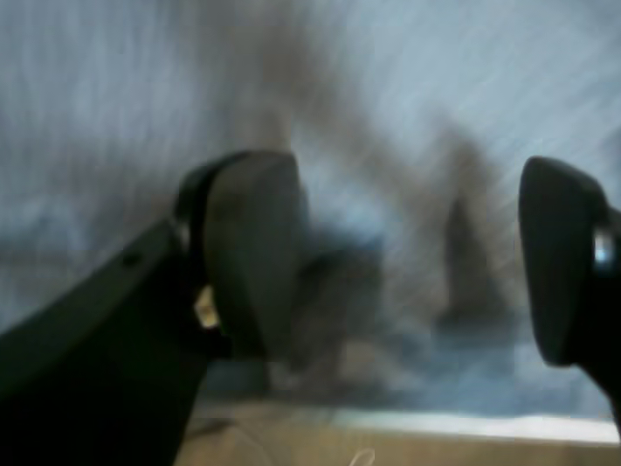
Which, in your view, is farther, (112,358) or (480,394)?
(480,394)

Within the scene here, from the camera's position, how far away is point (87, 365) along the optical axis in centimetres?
7.0

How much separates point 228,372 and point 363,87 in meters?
0.121

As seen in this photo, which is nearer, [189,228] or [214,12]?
[189,228]

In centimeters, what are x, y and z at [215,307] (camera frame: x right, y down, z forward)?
(-1.6, 1.3, 9.1)

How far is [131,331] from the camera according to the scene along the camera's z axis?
0.254 feet

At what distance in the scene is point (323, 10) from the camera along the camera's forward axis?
16.1cm

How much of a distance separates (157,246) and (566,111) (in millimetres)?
149

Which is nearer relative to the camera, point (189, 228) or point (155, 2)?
point (189, 228)

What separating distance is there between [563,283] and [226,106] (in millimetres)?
128

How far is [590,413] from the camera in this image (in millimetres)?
191

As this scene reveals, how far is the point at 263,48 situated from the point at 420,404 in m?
0.150

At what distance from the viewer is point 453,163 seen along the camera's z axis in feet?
0.562

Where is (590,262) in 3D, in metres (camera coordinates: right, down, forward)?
(0.046, 0.005, 0.072)

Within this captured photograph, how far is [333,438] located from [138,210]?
11.8 centimetres

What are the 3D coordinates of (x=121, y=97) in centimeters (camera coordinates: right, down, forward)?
(-6.1, -4.5, 17.4)

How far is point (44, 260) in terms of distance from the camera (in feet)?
0.627

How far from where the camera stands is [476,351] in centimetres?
18.9

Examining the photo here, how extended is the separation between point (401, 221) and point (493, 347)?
0.067 m

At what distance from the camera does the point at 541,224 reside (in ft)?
0.310

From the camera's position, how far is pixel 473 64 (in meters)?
0.161
